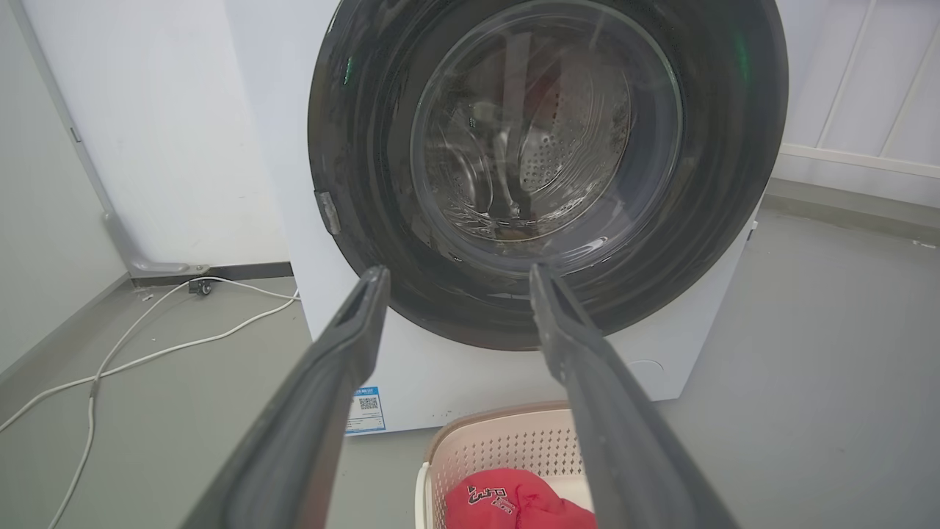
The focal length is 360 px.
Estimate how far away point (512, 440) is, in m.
0.54
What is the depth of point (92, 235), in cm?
92.6
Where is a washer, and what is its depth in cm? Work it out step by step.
Position in the image: (501, 134)
Opposite edges: (283, 217), (753, 217)
Apparent size = 753 - 283 = 470 px
Real size ≈ 55.3 cm
Distance = focal length × real size / apparent size = 360 × 55.3 / 470 = 42.4 cm
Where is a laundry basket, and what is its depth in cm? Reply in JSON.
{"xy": [514, 438], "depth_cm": 53.9}
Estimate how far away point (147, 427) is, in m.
0.68
